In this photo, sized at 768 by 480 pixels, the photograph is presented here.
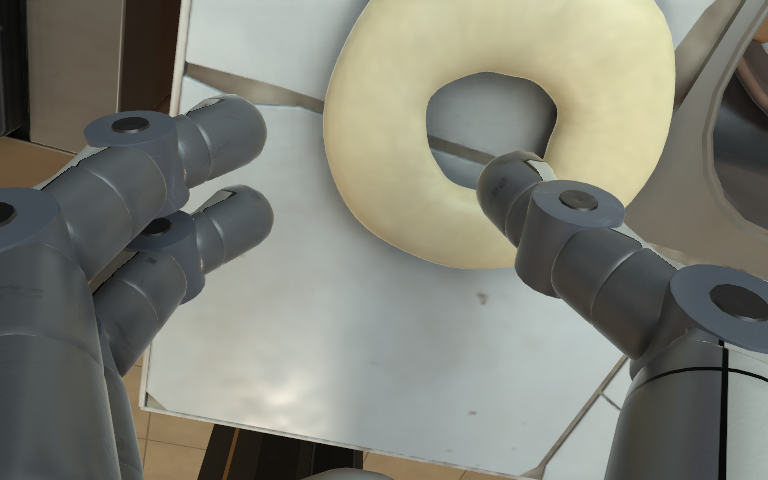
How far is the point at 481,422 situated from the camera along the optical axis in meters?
0.245

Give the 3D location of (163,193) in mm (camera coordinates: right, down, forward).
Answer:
(-41, -9, 96)

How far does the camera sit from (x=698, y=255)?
0.644 feet

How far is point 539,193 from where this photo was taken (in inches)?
4.20

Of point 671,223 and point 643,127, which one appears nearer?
point 643,127

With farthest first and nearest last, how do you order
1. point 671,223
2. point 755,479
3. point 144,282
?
point 671,223
point 144,282
point 755,479

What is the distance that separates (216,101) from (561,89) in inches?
3.71

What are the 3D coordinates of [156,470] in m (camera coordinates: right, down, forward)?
(-0.726, 0.736, 1.667)

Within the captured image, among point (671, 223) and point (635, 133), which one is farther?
point (671, 223)

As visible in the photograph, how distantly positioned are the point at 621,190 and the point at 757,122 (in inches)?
8.38

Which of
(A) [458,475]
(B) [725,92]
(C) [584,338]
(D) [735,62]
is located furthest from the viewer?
(A) [458,475]

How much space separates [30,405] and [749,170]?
309 mm

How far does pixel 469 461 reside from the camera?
0.260 m

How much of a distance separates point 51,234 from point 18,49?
12.9 centimetres

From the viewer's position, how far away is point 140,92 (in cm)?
18.9

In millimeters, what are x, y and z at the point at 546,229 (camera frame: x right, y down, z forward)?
(32, -2, 102)

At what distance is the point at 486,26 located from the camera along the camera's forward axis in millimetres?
136

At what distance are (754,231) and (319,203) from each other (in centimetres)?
15.9

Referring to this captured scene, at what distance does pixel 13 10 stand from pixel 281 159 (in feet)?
0.290

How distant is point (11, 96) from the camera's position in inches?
6.50

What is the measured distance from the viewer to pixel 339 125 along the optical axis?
15.1 cm

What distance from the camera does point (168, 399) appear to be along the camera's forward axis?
0.764ft

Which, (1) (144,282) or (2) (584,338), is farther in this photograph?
(2) (584,338)
